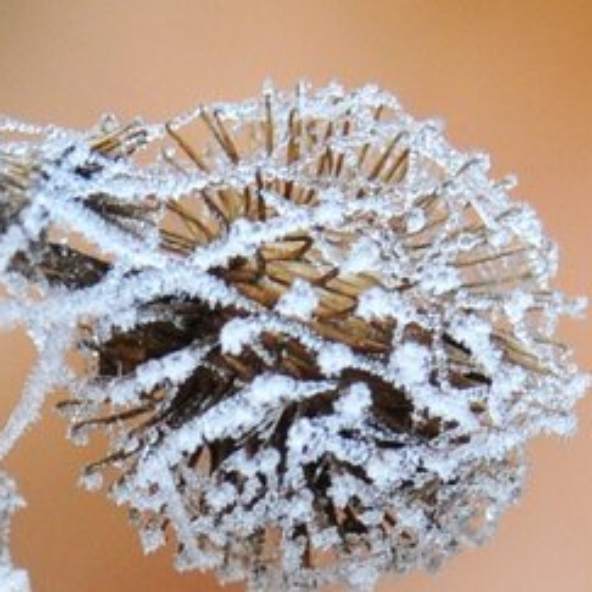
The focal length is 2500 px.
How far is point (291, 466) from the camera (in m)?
0.12
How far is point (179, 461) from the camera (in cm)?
11.6
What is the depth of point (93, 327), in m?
0.12
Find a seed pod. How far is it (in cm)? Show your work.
Location: (322, 347)
Endpoints: (274, 590), (371, 88)
Apparent span = √((371 − 274)² + (590 − 88)²) = 511 px
Real span ≈ 2.4 cm
Distance from the camera = focal length × real span ÷ apparent span = 2500 × 2.4 ÷ 511 = 11.7 cm
